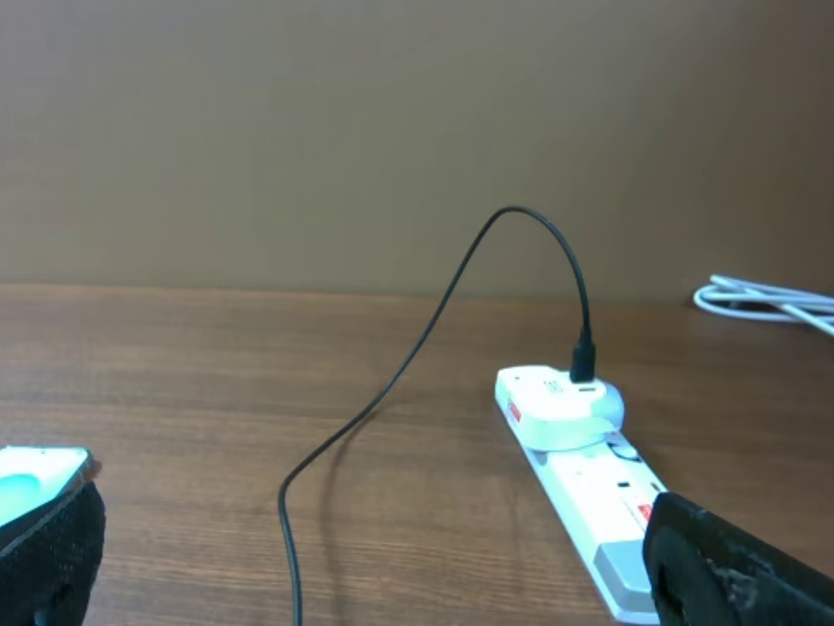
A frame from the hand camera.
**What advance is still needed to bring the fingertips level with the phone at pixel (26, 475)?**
Only counting the approach direction, the phone at pixel (26, 475) is forward of the fingertip plane by 8.2 inches.

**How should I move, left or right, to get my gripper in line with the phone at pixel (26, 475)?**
Horizontally, the phone at pixel (26, 475) is offset from the gripper to the left.

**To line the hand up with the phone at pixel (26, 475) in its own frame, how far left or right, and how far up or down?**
To center the phone at pixel (26, 475) on the tool axis, the gripper moves 8.8 inches left and 6.8 inches down.

